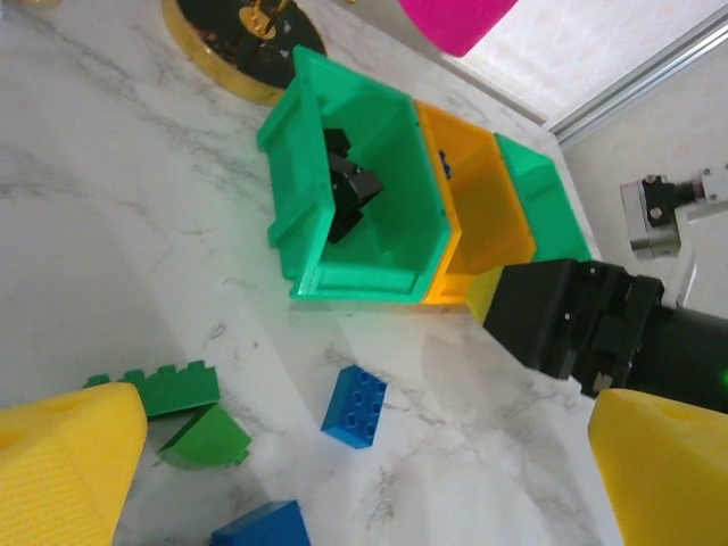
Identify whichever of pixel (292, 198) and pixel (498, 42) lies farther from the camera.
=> pixel (498, 42)
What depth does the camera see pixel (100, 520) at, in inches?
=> 3.1
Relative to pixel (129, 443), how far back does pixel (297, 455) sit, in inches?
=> 7.7
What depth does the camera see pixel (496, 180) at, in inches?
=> 17.9
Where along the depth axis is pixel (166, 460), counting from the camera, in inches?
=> 9.3
